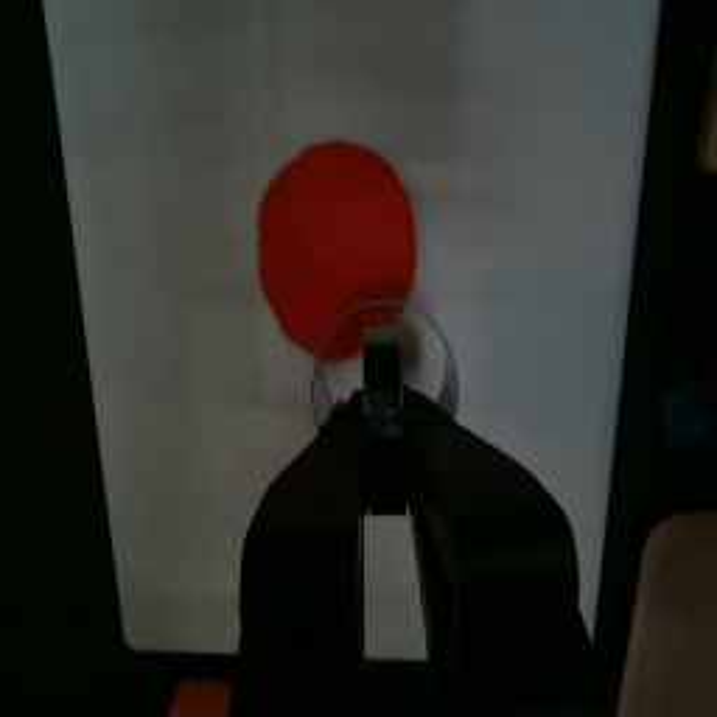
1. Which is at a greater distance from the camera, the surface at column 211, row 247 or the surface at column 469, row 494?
the surface at column 211, row 247
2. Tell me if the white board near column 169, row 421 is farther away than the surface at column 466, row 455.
yes
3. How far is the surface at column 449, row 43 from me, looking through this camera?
20.9 centimetres
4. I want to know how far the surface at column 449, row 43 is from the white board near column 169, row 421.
20.8 centimetres
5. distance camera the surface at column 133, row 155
22.1 centimetres
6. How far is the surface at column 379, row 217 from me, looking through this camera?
21.8 centimetres
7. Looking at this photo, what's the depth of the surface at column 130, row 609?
26.6 centimetres
